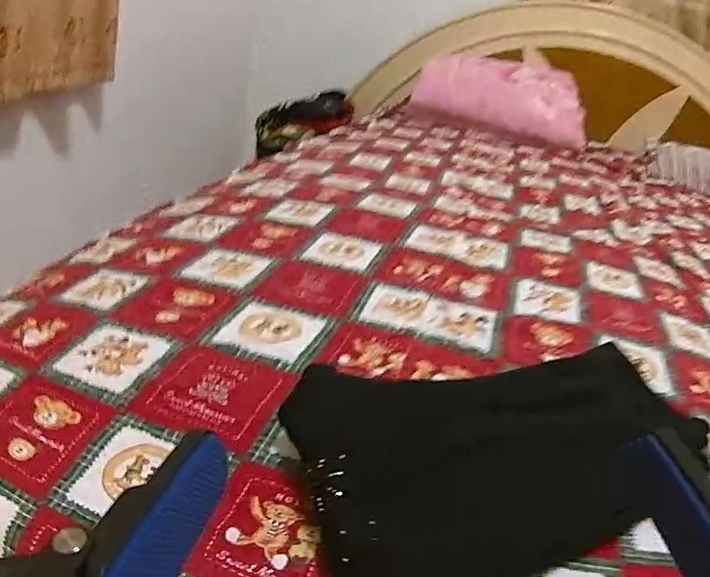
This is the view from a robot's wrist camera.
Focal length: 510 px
distance from the pink pillow at (x=500, y=98) to the red patchwork bedspread at (x=525, y=263)? Answer: Roughly 0.984 meters.
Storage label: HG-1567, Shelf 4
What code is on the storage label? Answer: HG-1567
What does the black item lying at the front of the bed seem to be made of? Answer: Fabric
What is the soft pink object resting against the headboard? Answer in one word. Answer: Pillow
Camera distance of the cream headboard at (x=573, y=31)? Answer: Roughly 1.542 meters.
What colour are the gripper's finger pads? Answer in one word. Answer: Blue
